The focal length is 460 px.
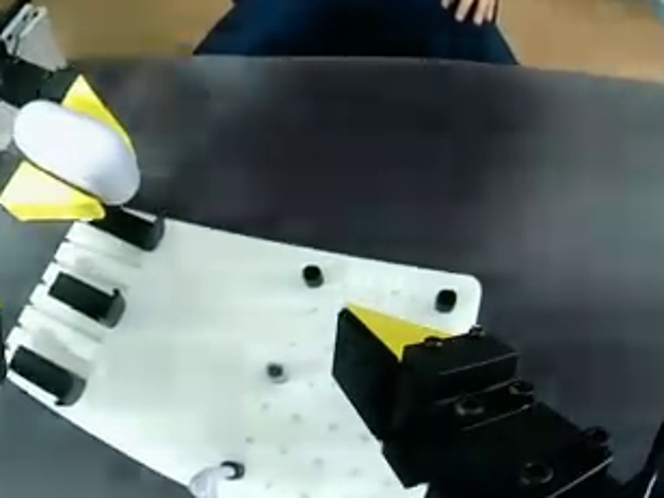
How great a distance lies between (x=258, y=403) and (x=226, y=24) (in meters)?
0.779

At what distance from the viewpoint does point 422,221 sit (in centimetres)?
29.2

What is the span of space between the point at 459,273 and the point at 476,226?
3.4 cm

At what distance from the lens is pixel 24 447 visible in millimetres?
244

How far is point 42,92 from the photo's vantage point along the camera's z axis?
6.70 inches

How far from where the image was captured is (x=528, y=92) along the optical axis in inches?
12.75

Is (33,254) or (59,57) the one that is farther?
(59,57)

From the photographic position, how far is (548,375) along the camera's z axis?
23.5cm

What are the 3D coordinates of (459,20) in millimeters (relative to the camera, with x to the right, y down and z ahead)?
(241, -363, 696)

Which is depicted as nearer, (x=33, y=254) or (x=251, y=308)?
(x=251, y=308)

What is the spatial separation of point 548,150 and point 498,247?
8.6 cm

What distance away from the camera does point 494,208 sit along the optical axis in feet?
0.943

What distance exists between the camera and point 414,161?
12.31 inches

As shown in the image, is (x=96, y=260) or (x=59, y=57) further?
(x=59, y=57)

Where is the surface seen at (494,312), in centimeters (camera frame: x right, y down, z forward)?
(9.7, 4.0, 25.8)

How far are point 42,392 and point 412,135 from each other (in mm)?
316

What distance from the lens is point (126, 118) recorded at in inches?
15.08

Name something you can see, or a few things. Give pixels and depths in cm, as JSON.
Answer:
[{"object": "board", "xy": [254, 367], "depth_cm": 25.7}, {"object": "case", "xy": [76, 148], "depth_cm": 14.5}]
